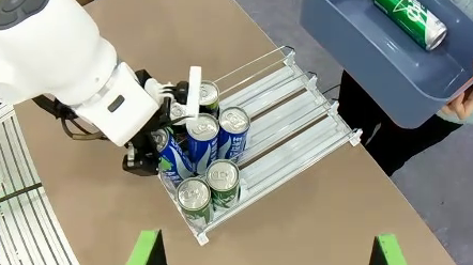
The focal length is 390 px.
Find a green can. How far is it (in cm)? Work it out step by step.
Location: (223, 175)
Opposite edges: (209, 184), (239, 184)
Apparent span = 239 - 209 = 30 px
True span ≈ 4.5 cm
Depth = focal length · true span / apparent span = 390 · 4.5 / 30 = 58.5 cm
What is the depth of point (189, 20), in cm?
88.8
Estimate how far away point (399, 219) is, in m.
0.708
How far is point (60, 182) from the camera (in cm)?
69.8
